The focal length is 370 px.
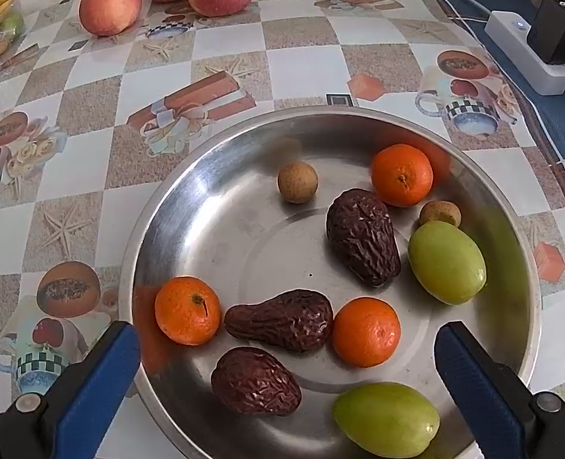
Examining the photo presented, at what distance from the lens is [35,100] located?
0.304 metres

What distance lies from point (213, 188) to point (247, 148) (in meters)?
0.035

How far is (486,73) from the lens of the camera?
29.1 centimetres

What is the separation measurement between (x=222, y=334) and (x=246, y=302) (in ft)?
0.078

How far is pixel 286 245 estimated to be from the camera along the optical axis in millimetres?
232

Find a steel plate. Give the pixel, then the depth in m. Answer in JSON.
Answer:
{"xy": [227, 230], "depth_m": 0.236}

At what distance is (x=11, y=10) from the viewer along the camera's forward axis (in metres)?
0.348

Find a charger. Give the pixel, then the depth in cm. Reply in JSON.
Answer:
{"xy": [537, 49], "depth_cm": 28.5}

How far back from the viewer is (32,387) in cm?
18.7

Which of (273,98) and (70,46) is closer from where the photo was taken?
(273,98)

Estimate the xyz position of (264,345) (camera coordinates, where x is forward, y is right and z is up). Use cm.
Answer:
(20.2, -1.0, -6.5)

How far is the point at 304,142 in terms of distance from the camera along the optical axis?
24.6 centimetres

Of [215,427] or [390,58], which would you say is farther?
[390,58]

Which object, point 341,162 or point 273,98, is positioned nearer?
point 341,162

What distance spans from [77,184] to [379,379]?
25.7 centimetres

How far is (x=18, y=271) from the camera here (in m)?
0.226

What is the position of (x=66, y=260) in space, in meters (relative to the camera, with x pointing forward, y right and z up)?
(0.230, -0.153, -0.022)

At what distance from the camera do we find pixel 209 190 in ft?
0.767

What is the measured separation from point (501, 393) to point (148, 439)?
188mm
